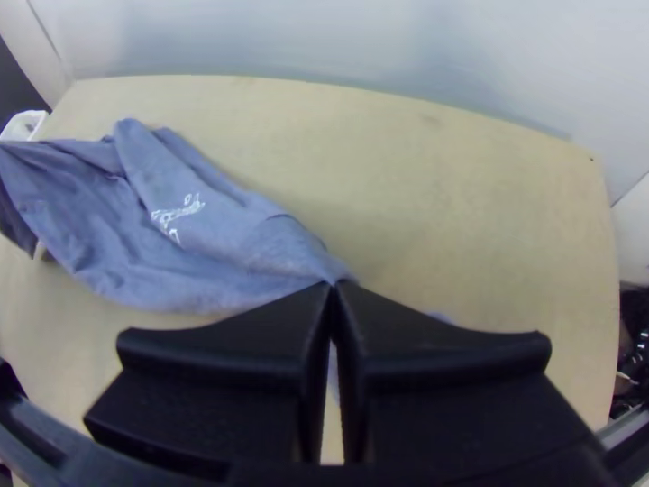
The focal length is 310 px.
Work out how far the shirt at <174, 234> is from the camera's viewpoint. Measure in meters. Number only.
0.326
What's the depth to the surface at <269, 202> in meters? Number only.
0.339
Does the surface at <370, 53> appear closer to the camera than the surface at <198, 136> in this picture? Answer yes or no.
no
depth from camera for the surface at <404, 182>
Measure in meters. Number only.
0.359
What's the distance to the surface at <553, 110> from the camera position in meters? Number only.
0.436
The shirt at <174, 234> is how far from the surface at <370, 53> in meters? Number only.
0.446
